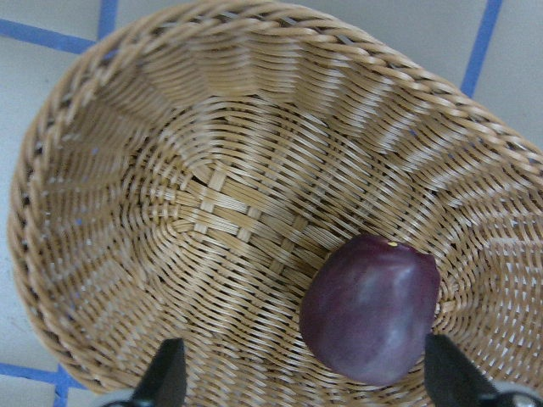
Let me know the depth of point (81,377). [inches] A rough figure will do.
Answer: 8 in
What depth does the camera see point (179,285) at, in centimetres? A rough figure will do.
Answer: 27 cm
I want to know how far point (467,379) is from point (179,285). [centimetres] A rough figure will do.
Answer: 20 cm
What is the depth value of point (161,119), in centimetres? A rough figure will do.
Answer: 24 cm
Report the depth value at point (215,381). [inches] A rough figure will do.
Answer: 10 in
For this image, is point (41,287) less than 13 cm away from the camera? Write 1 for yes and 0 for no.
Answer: 0
